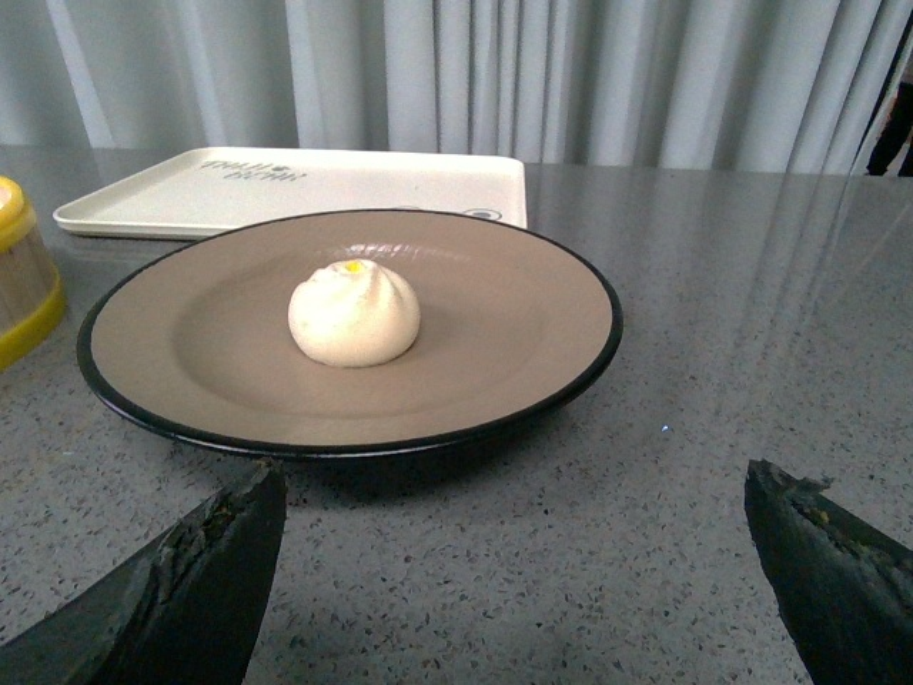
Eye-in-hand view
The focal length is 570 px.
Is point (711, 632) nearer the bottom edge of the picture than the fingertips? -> Yes.
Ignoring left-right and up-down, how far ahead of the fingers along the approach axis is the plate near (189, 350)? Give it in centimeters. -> 13.2 centimeters.
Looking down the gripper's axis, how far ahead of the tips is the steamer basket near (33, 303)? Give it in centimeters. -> 19.4 centimeters.
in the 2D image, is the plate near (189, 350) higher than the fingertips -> Yes.
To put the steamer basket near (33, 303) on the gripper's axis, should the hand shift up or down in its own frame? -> Down.
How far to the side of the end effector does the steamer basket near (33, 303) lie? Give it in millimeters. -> 234 millimeters to the left.
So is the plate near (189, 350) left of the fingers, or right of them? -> Left.
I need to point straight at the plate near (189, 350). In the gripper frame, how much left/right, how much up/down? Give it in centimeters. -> 12.2 centimeters to the left, 5.1 centimeters down.
